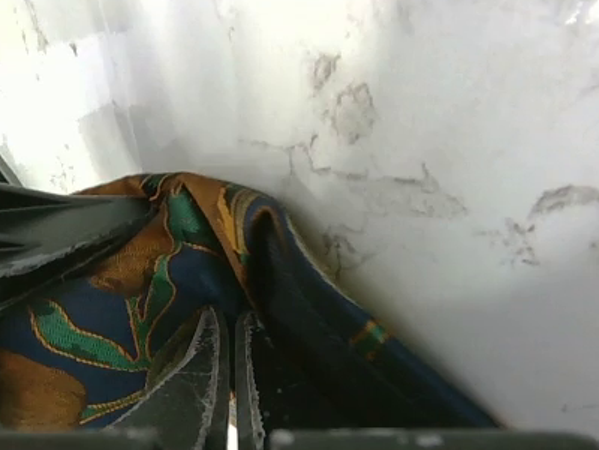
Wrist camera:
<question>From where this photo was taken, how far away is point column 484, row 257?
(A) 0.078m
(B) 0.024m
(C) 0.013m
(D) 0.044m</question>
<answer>A</answer>
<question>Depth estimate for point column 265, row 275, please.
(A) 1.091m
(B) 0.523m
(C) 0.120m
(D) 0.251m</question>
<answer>C</answer>
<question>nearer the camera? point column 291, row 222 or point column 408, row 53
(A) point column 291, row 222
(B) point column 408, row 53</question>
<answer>B</answer>
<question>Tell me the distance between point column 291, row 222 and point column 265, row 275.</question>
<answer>0.015m</answer>
